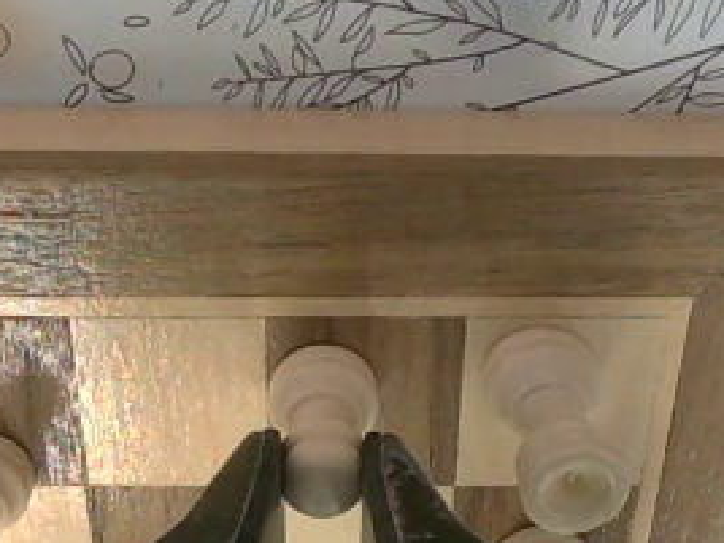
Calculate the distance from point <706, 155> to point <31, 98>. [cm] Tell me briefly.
My estimate is 10.3cm.
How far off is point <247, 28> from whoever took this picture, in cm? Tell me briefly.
It's roughly 16.4cm from the lens.
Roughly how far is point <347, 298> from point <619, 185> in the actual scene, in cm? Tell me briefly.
About 4.2cm.
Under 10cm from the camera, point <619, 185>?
no
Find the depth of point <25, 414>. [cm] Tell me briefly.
I'd estimate 16.2cm.
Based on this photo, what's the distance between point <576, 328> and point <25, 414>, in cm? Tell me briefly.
roughly 8.5cm
